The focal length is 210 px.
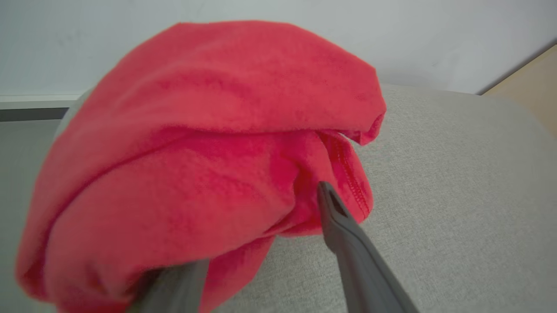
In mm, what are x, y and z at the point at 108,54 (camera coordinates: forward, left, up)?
(360, 295, 210)

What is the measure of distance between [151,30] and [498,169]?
1.763 feet

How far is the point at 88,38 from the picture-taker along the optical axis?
12.93 inches

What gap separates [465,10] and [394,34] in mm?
152

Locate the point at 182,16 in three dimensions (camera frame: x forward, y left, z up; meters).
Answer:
(0.334, 0.152, 0.253)

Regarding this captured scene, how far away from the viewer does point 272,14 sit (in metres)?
0.357

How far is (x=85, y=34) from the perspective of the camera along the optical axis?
0.322 m

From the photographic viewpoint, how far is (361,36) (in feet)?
1.408

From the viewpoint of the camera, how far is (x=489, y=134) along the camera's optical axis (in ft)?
0.940

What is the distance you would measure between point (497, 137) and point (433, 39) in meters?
0.309

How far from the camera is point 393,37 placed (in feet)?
1.457

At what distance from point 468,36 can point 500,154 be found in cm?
39.4

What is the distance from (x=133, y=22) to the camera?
0.326 metres

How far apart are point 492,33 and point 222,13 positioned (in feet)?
2.041

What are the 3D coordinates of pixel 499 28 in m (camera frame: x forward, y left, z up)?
(0.460, -0.528, 0.344)

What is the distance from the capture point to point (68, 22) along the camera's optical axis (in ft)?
0.986

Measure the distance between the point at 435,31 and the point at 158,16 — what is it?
21.69 inches

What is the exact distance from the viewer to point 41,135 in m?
0.427
